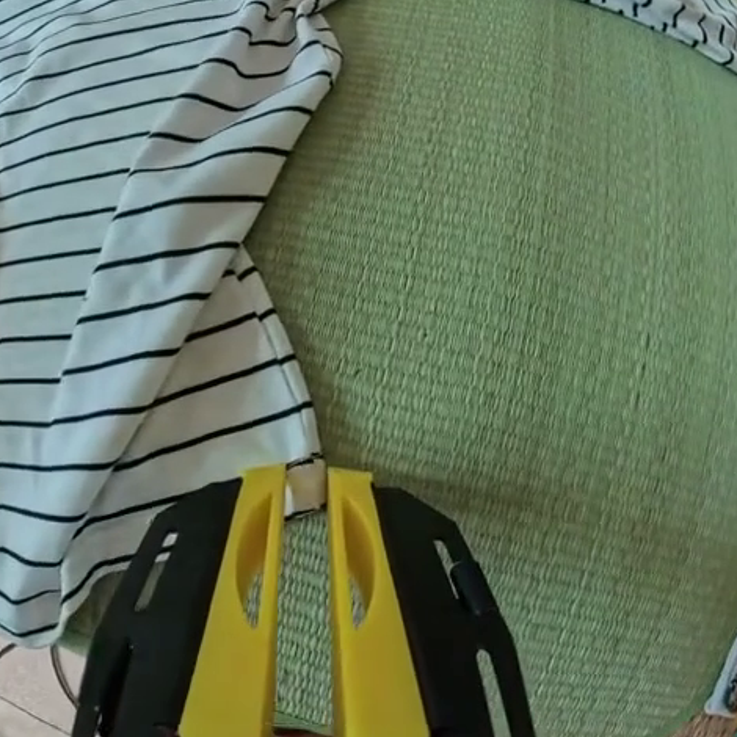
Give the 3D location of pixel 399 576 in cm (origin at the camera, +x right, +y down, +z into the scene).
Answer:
(0.7, 4.0, 7.9)

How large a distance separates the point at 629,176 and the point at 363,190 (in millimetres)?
142

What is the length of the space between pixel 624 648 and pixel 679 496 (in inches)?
3.19

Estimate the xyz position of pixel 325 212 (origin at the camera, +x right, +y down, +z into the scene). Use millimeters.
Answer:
(-18, -73, 204)

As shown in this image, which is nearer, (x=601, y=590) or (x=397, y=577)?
(x=397, y=577)

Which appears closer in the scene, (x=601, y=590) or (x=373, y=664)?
(x=373, y=664)

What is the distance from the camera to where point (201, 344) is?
0.186 m

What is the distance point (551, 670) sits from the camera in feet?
0.564

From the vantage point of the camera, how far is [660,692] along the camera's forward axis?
0.555 ft

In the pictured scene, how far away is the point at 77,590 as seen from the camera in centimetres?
15.9

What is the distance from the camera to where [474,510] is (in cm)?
18.5

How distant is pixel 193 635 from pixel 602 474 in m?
0.190

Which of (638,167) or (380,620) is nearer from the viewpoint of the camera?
(380,620)

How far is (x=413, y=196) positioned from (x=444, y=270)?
3.9 cm

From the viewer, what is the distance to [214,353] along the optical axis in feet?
0.610

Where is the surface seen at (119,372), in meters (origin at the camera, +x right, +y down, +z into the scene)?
(-0.108, -0.003, 0.175)

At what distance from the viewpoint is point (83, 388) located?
0.176m

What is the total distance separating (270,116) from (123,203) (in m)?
0.081

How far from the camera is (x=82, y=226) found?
0.667 ft

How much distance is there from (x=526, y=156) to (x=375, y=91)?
0.265ft

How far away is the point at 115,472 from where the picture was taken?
0.174 m
